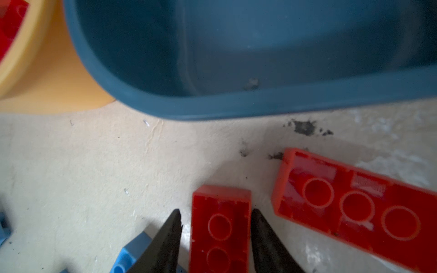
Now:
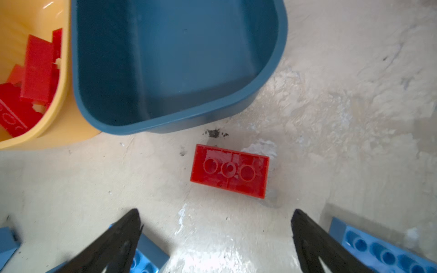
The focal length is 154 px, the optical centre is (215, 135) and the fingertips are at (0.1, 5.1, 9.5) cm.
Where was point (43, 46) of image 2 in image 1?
out of view
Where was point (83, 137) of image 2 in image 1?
[91, 104]
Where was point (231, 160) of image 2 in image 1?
[364, 190]
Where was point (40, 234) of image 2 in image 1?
[34, 225]
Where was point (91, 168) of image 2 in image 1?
[100, 151]
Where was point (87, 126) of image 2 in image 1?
[94, 86]
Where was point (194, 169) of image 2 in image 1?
[282, 192]
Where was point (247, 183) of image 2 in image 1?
[398, 244]
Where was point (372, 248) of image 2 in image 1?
out of view
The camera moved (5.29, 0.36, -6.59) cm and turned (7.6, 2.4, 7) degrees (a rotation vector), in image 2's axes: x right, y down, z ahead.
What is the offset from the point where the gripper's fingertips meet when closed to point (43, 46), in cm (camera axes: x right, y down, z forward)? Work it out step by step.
In image 1: out of view, so can't triangulate
Depth ≈ 17.9 cm
Right of the camera ≈ -20.2 cm
Down from the camera ≈ -9.8 cm
Offset = (right, down, depth) - fingertips = (-20.2, -9.8, 17.9) - (0.1, 5.1, 9.5) = (-20.3, -14.9, 8.4) cm
If I closed now, would that point be between the fingertips? no
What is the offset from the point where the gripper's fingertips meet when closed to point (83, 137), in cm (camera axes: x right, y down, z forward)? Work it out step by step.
In image 1: (91, 104)
Lens distortion: small
Without the rotation = (91, 104) rotated by (-7.6, -2.4, -7) degrees = (80, 140)
Parallax in x = 80 - 83 = -3 px, too small to triangulate
Depth ≈ 17.0 cm
Right of the camera = (x - centre x) · depth / focal length = (83 - 215) · 17.0 / 154 = -14.6 cm
Down from the camera = (y - centre y) · depth / focal length = (137 - 135) · 17.0 / 154 = 0.2 cm
Offset = (right, down, depth) - fingertips = (-14.6, 0.2, 17.0) - (0.1, 5.1, 9.5) = (-14.7, -4.9, 7.5) cm
If I closed now, would that point be between the fingertips? no
